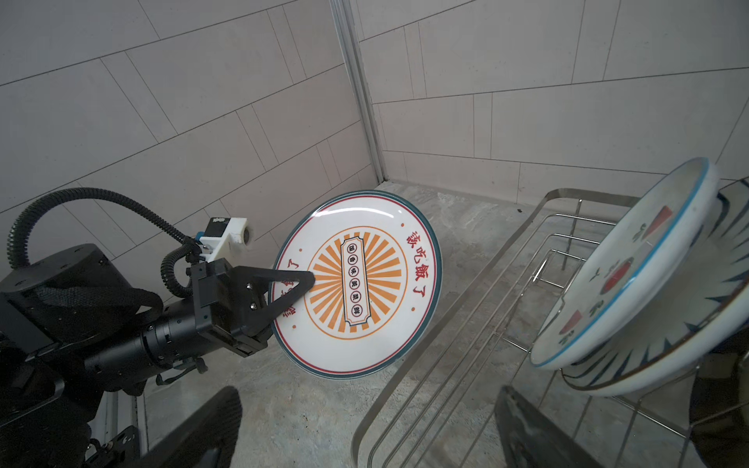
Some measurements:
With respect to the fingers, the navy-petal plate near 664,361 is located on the right.
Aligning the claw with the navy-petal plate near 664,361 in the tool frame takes 18.4 cm to the right and 3.7 cm down.
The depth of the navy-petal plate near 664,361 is 15.7 cm.
